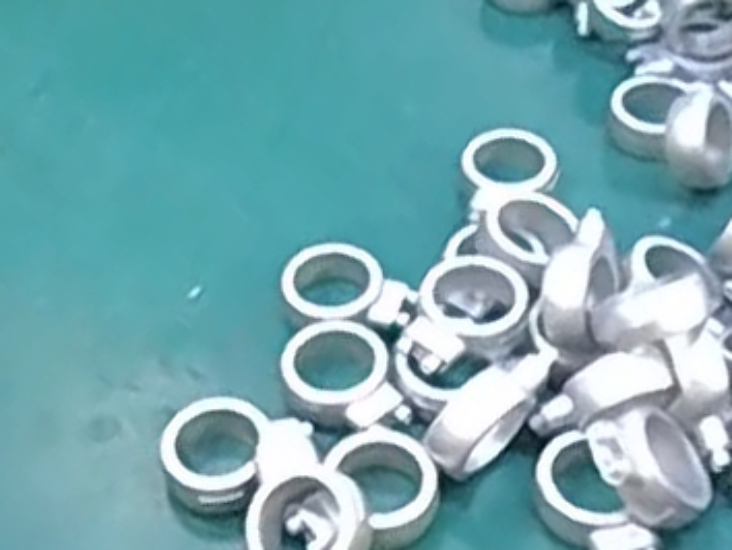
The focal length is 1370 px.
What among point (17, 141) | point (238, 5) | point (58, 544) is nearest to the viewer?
point (58, 544)

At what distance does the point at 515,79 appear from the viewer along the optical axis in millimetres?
418

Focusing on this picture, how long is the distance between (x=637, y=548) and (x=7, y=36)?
0.877 feet

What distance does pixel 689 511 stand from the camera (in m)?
0.29

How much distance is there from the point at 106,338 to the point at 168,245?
3.5cm

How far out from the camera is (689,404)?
0.999 ft

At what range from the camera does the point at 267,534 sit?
0.971ft

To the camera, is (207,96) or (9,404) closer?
(9,404)

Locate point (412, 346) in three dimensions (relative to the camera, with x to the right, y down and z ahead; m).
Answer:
(0.011, 0.017, 0.320)

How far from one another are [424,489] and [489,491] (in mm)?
18

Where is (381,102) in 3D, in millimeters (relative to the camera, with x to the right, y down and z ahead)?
(5, -52, 414)

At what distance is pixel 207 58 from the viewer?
43.4 centimetres

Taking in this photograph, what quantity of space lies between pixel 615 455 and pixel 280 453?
7.3 cm

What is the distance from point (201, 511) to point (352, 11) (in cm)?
20.1

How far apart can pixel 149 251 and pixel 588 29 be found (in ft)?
0.51

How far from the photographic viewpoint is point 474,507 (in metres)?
0.31

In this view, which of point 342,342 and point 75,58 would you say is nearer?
point 342,342

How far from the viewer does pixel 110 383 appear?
0.34 meters

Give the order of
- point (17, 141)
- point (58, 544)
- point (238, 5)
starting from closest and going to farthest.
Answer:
1. point (58, 544)
2. point (17, 141)
3. point (238, 5)

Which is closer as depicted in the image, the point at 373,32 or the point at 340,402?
the point at 340,402

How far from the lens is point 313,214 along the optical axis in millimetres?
378

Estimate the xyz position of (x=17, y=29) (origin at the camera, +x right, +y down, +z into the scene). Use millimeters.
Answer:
(-114, -80, 443)

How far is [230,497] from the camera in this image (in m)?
0.30
